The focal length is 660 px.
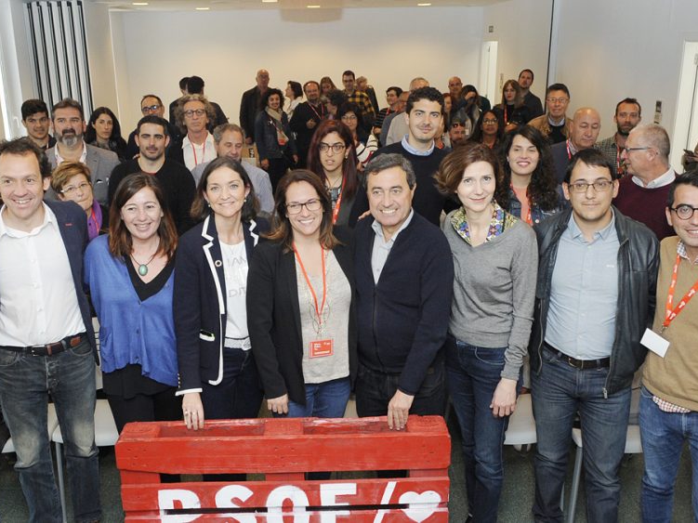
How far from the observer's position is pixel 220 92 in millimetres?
15253

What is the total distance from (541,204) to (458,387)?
1.13 metres

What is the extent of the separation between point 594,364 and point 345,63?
13.7 meters

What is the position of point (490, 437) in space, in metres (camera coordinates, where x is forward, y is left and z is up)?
(2.74, -0.57, -0.71)

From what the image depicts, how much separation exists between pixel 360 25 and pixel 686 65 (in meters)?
9.53

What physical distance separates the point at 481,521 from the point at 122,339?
5.59 feet

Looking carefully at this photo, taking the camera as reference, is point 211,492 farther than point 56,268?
No

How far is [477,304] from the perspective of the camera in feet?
8.49

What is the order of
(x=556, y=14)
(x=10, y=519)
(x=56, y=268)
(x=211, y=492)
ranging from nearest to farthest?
(x=211, y=492) → (x=56, y=268) → (x=10, y=519) → (x=556, y=14)

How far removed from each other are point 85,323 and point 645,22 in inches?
285

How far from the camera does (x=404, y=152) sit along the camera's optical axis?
12.3 ft

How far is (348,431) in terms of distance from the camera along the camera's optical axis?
2.24 metres

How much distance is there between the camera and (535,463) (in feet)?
9.41

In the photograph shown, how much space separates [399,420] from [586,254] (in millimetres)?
927

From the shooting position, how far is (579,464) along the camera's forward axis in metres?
2.96

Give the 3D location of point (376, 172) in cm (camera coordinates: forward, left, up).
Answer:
(257, -11, 34)

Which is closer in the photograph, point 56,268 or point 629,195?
point 56,268

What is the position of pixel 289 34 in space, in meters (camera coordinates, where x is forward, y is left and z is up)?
(15.08, 1.36, 5.16)

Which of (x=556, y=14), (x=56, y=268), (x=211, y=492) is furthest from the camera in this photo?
(x=556, y=14)

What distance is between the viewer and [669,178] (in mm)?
3461

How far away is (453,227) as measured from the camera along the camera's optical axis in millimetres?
2675

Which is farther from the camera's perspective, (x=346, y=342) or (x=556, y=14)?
(x=556, y=14)

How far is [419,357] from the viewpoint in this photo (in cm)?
253
